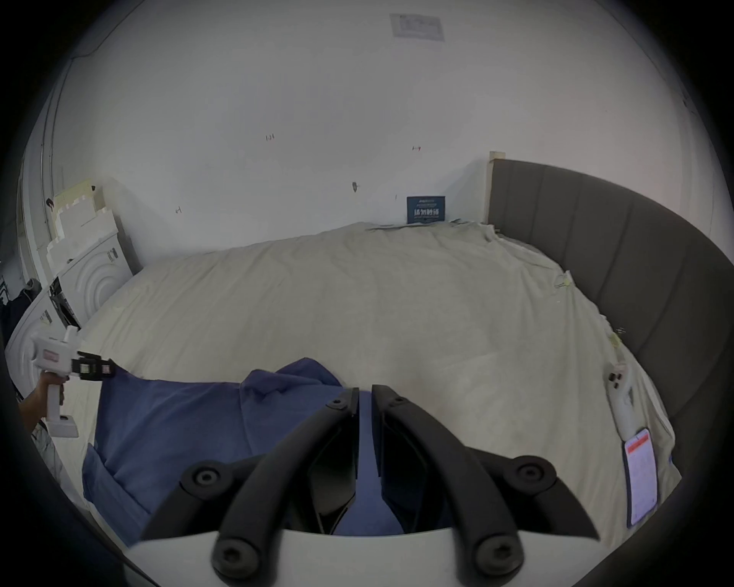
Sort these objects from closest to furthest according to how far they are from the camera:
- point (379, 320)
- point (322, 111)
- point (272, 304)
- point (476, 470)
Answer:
1. point (476, 470)
2. point (379, 320)
3. point (272, 304)
4. point (322, 111)

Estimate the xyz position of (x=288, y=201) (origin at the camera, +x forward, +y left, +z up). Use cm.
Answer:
(87.2, 35.3, 41.2)

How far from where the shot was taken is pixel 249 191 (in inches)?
32.73

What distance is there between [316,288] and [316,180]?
1.908 feet

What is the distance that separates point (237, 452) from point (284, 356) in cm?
17.7

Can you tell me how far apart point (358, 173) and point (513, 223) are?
643 mm

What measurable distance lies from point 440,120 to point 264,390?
1059 millimetres

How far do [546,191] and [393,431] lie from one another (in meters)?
0.705

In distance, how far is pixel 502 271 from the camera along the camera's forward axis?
472mm

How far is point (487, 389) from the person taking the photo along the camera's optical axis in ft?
0.840

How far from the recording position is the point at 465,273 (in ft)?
1.602

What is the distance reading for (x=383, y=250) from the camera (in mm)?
648

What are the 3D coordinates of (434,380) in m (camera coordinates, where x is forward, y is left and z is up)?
(0.284, -0.095, -0.123)

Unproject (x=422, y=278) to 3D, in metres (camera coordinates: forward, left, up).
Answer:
(0.493, -0.128, 0.038)

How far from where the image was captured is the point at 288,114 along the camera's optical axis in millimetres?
659

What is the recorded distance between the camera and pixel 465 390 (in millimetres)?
262

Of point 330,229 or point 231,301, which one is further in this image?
point 330,229

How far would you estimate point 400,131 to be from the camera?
0.723 metres

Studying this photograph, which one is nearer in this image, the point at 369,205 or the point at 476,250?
the point at 476,250

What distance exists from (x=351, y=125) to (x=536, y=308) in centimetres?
89.2

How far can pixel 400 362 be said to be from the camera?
317 millimetres

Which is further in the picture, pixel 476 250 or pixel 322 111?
pixel 322 111

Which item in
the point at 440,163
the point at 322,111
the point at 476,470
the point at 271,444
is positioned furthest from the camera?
the point at 440,163
